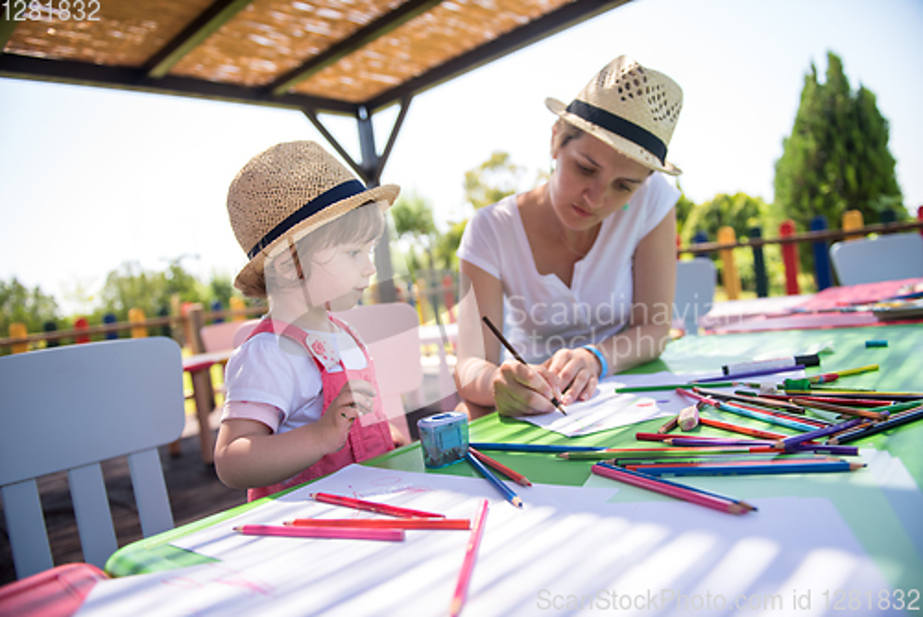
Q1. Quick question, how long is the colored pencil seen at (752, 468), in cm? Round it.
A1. 16 cm

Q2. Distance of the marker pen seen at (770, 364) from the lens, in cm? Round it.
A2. 71 cm

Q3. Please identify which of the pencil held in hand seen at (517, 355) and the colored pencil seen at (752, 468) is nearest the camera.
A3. the colored pencil

